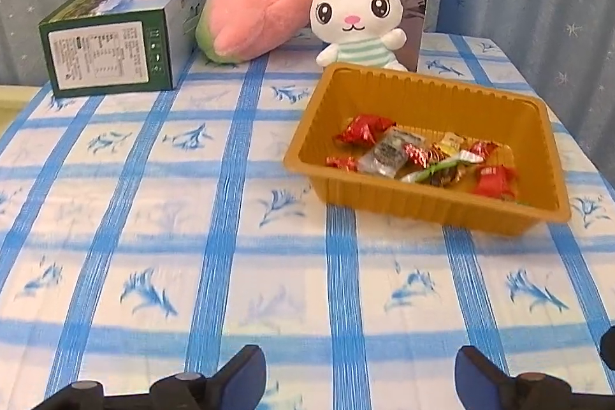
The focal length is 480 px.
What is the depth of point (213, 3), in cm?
63.0
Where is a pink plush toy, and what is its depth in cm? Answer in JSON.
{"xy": [253, 12], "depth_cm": 61.7}
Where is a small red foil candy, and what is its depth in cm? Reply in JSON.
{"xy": [494, 179], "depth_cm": 49.5}
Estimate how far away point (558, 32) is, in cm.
80.6
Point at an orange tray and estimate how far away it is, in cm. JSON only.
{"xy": [424, 104], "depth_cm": 56.6}
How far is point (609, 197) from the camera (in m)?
0.539
